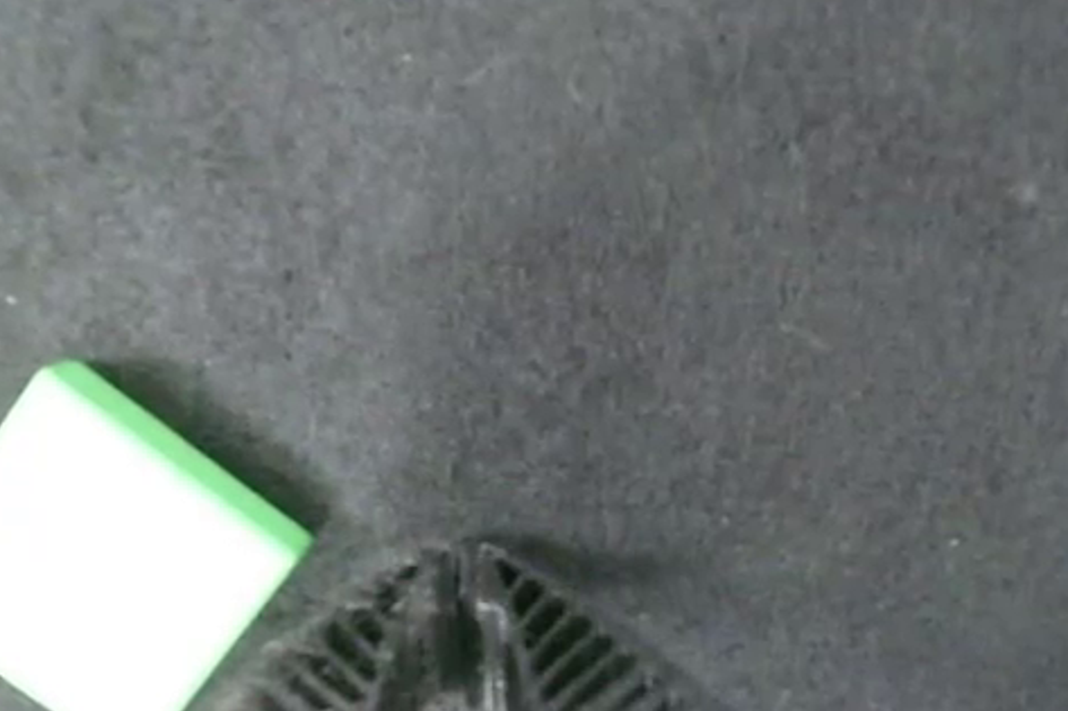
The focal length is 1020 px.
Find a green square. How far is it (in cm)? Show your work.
Position in the image: (100, 560)
Endpoints: (8, 680), (185, 443)
Size in pixels = sqrt((185 - 8)^2 + (680 - 443)^2) = 296 px
Physical size: about 3.6 cm
Depth = focal length * physical size / size in pixels = 1020 * 3.6 / 296 = 12.4 cm
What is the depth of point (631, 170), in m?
0.113
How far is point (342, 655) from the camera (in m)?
0.105
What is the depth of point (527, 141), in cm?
11.3
